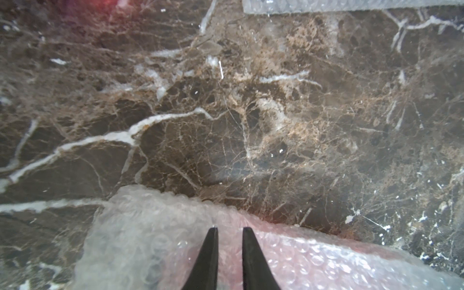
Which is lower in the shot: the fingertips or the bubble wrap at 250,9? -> the fingertips
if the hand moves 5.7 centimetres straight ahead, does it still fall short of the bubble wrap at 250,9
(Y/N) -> Y
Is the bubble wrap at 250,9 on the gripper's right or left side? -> right
